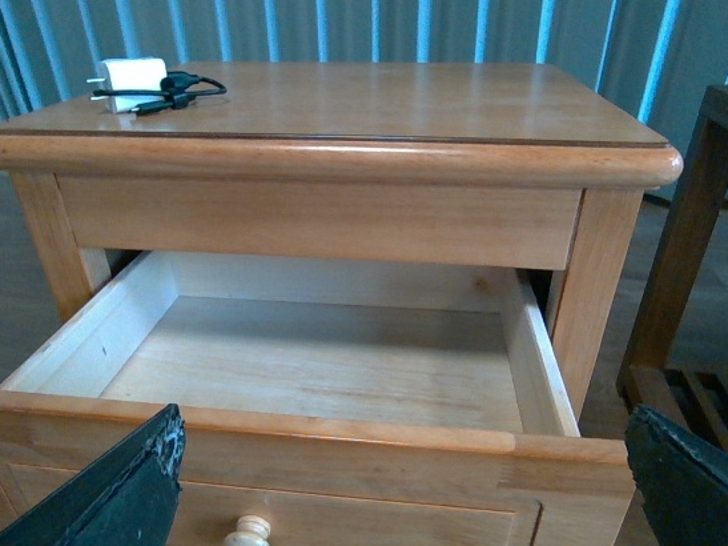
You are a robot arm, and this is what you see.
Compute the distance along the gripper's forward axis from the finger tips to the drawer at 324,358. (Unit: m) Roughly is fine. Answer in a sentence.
Counting only the direction the gripper points, the drawer at 324,358 is ahead of the jaw tips by 0.30 m.
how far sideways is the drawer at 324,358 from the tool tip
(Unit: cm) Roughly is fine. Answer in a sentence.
Lining my fingers up with the drawer at 324,358 takes a sideways move of 3 cm to the left.
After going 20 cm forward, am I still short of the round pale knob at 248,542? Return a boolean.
false
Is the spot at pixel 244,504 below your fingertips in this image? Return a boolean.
True.
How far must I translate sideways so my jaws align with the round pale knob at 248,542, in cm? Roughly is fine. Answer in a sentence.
The lateral move that lines the hand up with the round pale knob at 248,542 is 6 cm to the left.
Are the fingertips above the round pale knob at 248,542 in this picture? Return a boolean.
True.
